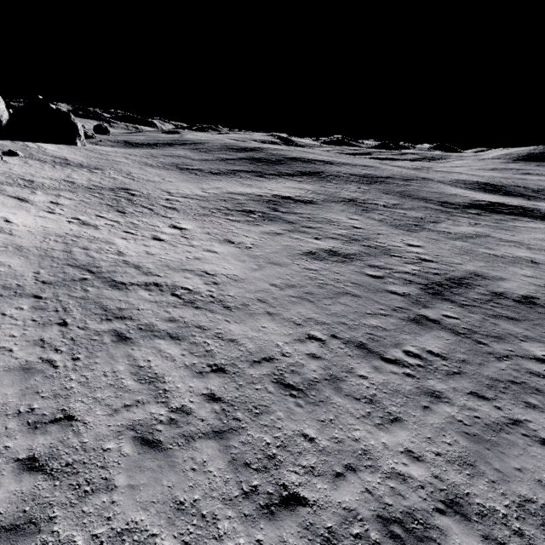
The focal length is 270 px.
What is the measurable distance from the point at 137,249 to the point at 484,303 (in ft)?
67.6

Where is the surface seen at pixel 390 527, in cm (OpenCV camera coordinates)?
(258, 559, 597)

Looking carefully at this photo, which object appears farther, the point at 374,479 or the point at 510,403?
the point at 510,403

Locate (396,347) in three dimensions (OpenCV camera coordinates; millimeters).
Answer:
(5254, 3159, 11555)

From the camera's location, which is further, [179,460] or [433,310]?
[433,310]

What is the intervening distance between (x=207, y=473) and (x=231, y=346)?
4317 mm

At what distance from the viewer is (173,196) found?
3089 cm

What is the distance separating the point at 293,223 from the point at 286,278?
38.6 ft

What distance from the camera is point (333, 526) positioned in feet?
19.2

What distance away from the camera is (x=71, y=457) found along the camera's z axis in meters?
6.12

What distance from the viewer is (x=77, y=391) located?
754 centimetres

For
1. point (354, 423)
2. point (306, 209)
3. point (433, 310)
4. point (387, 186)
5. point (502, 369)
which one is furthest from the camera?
point (387, 186)

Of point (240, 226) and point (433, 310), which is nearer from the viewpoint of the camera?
point (433, 310)

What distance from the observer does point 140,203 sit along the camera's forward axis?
84.6 feet

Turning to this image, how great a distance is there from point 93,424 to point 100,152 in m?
58.2

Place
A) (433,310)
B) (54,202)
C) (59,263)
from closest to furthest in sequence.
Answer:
1. (59,263)
2. (433,310)
3. (54,202)

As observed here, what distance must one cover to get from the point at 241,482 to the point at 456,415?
7181 millimetres

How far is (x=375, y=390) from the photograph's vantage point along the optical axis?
9375mm

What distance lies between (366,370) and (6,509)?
9.94 m

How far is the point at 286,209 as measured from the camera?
103ft

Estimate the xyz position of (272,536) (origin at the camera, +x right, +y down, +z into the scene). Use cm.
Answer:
(-1, 539, 557)

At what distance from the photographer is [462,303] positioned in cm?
1545

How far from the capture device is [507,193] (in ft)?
194
